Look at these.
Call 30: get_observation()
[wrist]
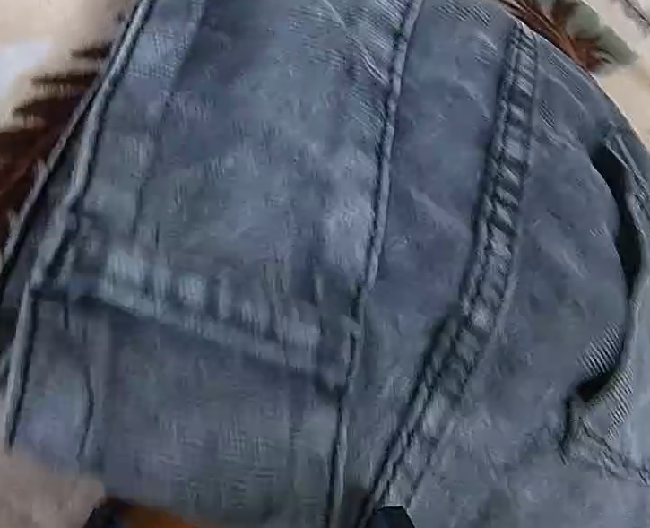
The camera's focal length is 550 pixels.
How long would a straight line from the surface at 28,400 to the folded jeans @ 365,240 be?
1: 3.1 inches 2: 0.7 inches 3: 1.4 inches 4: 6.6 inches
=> 1
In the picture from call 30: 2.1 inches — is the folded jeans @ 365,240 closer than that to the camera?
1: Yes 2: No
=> 2
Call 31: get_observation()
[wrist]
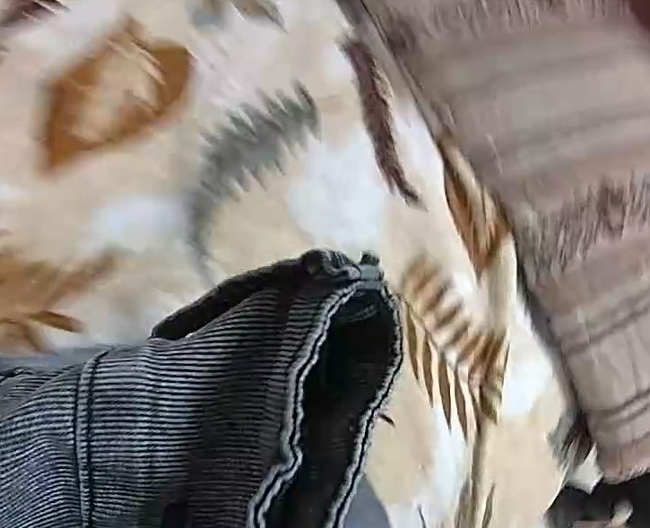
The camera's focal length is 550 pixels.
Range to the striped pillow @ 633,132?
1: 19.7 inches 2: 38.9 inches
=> 1
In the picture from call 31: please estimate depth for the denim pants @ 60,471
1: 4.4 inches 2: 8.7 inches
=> 1
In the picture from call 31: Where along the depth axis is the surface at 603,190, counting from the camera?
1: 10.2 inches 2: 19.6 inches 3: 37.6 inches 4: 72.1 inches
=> 2
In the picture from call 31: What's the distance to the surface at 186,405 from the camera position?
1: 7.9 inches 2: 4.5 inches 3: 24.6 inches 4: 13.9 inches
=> 2
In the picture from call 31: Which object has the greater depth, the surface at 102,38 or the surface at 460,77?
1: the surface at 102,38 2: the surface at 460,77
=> 2
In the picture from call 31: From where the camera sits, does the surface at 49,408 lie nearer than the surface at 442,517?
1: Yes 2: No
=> 1
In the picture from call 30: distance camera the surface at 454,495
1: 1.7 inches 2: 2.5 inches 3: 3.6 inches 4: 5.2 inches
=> 4
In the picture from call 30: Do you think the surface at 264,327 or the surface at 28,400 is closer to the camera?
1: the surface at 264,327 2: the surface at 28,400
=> 2
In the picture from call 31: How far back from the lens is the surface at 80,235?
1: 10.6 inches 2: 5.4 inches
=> 1
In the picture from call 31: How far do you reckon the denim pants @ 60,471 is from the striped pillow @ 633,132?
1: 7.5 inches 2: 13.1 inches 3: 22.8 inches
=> 3
